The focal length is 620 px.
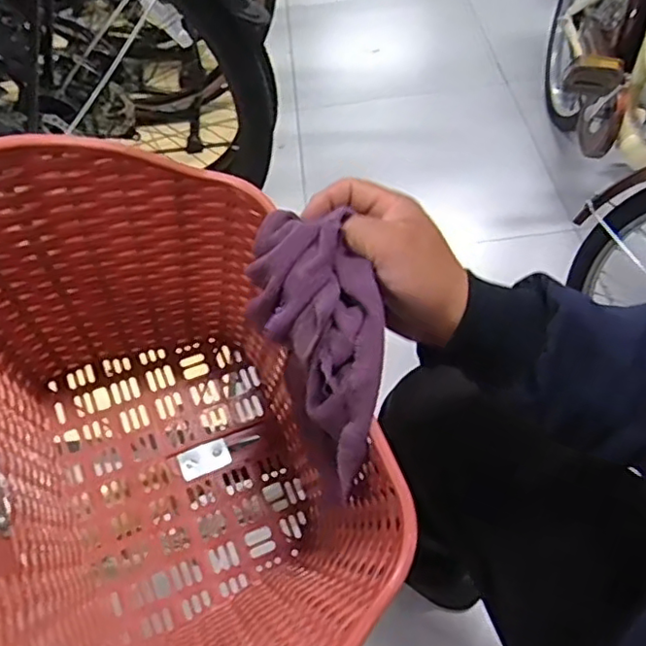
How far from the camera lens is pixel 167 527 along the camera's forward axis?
54.3 centimetres

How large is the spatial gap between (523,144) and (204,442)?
124.6 centimetres

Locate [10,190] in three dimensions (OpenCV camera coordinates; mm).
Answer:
(-204, -86, 410)

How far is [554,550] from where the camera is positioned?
508mm

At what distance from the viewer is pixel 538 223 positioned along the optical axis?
1.387 metres

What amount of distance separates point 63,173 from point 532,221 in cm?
117.9

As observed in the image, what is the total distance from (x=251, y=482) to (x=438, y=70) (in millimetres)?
1519

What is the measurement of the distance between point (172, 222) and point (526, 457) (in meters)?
0.339

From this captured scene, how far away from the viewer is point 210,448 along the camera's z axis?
0.577 meters

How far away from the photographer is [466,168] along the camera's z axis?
1544 mm

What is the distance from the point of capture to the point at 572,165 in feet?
4.733

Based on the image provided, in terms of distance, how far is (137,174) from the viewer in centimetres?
42.4

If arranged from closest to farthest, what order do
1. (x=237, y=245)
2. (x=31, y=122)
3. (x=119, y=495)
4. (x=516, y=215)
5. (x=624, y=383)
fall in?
(x=624, y=383), (x=237, y=245), (x=119, y=495), (x=31, y=122), (x=516, y=215)

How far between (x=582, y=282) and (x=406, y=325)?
694 mm

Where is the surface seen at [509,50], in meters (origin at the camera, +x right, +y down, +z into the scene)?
(0.519, -0.759, 1.753)

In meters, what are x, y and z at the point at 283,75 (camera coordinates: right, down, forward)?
(-0.117, -0.727, 1.853)

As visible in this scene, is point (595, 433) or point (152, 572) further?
point (152, 572)

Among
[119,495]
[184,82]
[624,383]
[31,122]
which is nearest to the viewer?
[624,383]

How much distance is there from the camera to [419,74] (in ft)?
5.794

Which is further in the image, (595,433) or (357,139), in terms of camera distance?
(357,139)

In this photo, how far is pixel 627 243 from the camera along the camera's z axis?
95.5 centimetres

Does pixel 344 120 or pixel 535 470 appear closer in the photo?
pixel 535 470

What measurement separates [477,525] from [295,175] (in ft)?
4.029
